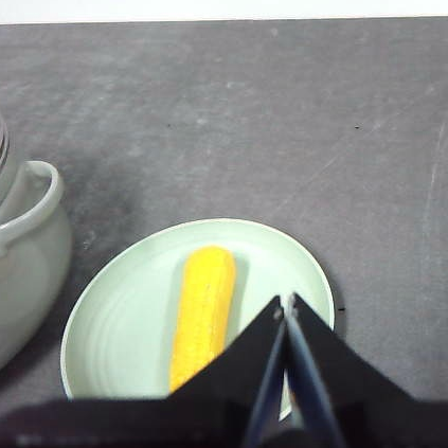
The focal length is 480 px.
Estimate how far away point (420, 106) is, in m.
0.566
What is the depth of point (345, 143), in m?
0.528
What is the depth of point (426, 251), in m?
0.414
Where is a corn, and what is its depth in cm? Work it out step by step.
Pixel: (209, 279)
Edges: (178, 316), (227, 324)
Size in pixels = √((227 - 178)² + (324 - 316)²) = 50 px
Actual size ≈ 3.6 cm
Depth = focal length × actual size / size in pixels = 480 × 3.6 / 50 = 34.6 cm
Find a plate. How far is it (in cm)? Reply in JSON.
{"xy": [117, 342], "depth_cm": 36.8}
